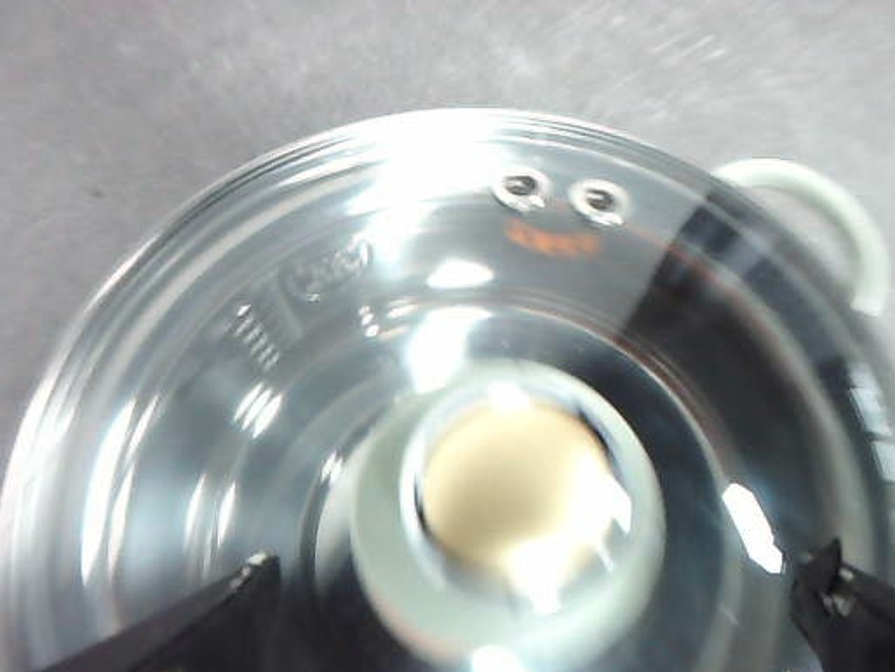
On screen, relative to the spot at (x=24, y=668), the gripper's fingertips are higher.
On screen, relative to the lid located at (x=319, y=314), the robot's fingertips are lower.
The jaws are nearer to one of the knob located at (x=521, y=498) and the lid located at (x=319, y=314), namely the knob.
